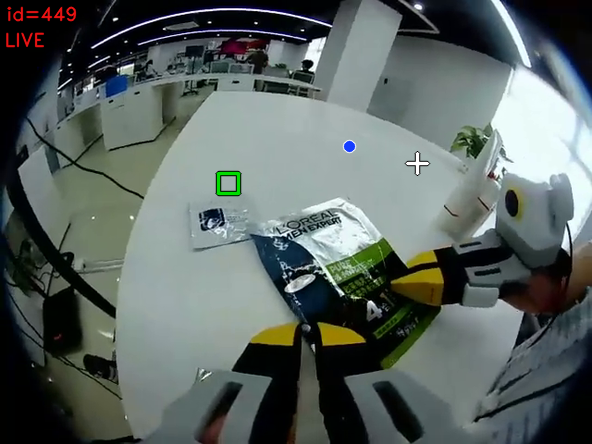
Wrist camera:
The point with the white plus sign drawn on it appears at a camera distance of 480 mm.
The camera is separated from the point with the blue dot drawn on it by 381 mm.
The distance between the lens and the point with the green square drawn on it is 201 mm.
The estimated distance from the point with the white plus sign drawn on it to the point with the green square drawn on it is 523 mm.
